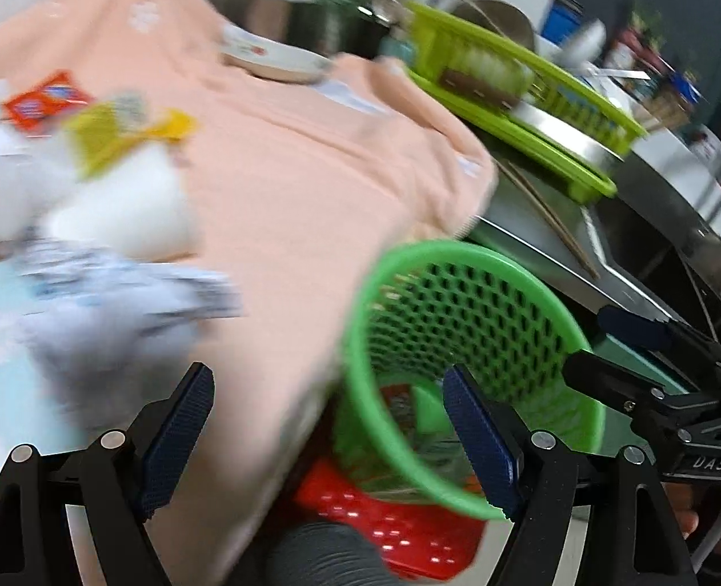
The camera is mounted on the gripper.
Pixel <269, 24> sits 20.3in from the camera.
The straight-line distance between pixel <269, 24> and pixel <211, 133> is 16.6in.
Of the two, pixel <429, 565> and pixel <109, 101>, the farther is pixel <429, 565>.
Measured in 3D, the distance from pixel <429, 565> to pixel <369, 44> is 34.1in.
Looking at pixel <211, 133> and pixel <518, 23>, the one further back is pixel <518, 23>.
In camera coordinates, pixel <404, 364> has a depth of 18.6in.
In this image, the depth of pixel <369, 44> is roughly 22.1in.
